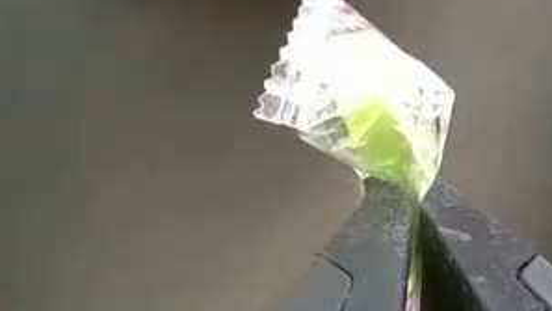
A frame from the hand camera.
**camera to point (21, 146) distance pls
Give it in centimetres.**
24.1 cm

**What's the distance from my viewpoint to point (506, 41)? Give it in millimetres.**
248 mm

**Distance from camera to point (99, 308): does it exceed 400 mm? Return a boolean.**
false

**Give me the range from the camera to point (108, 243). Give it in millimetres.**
227 mm

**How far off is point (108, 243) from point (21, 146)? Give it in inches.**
2.1 in

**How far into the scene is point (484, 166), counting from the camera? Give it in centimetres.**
23.0 cm

